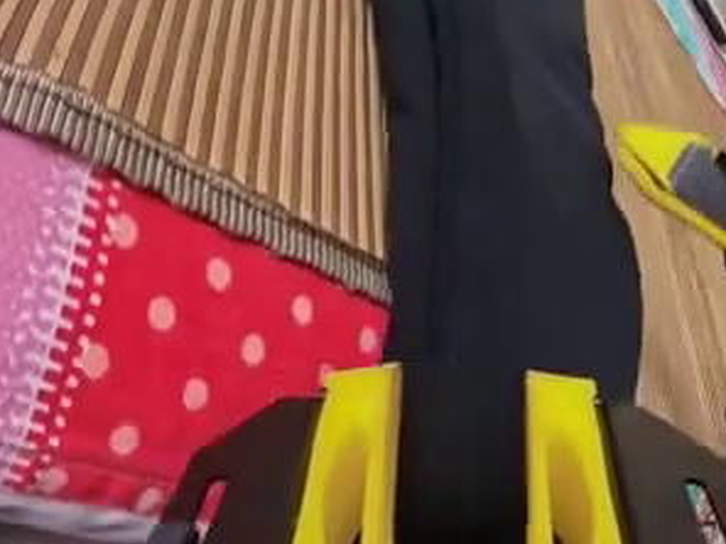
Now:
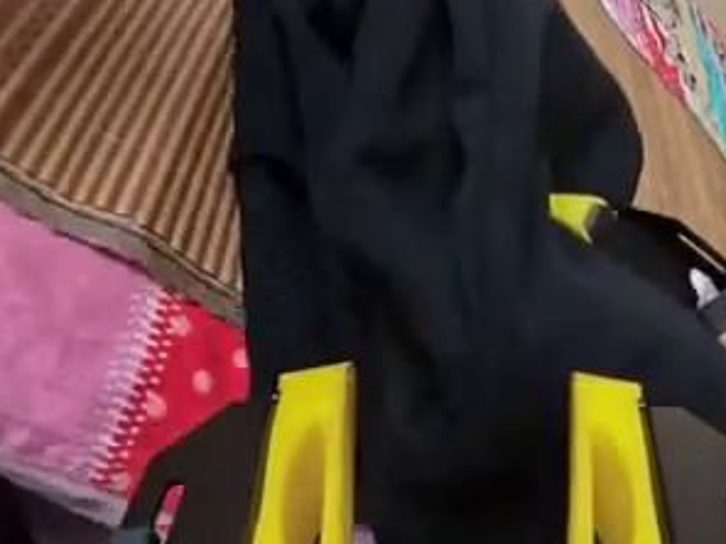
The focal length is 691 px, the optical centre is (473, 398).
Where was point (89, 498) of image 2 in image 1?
[6, 504]
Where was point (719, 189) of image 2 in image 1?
[672, 65]
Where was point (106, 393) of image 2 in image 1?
[17, 349]
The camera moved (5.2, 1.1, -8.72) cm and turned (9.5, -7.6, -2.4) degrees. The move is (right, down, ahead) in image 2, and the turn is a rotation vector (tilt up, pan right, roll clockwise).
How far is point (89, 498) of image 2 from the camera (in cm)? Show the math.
Match in image 1: (6, 504)
Lens distortion: too large to triangulate
Estimated depth ≈ 25.6 cm
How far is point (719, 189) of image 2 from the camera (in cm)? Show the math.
Match in image 1: (672, 65)
Lens distortion: too large to triangulate
Estimated depth ≈ 110.8 cm
